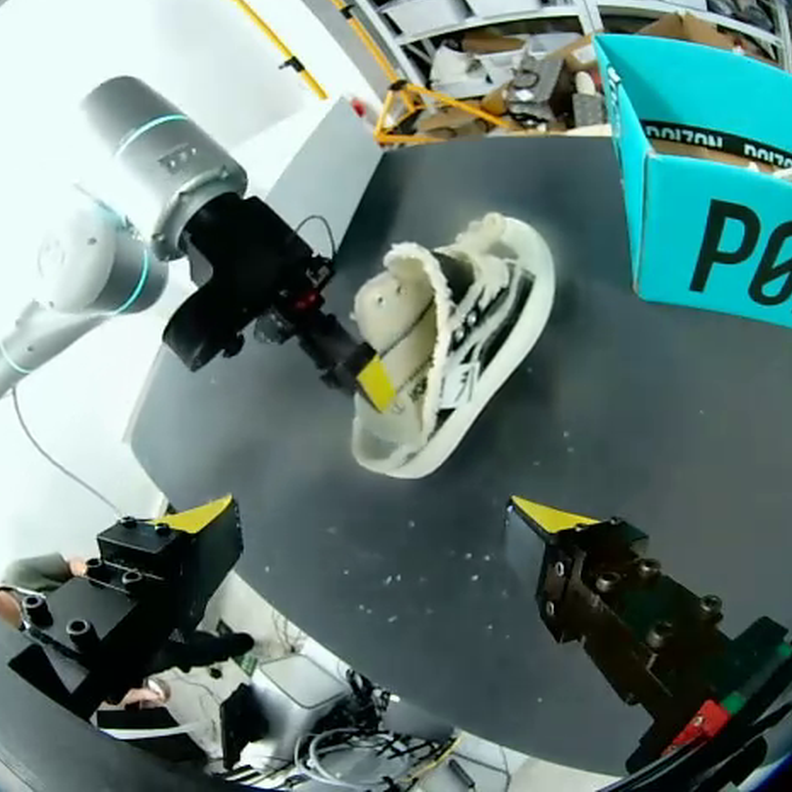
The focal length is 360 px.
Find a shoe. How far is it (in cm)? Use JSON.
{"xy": [450, 315], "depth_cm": 23.8}
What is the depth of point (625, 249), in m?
0.28
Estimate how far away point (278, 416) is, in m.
0.42
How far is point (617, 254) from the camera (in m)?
0.28
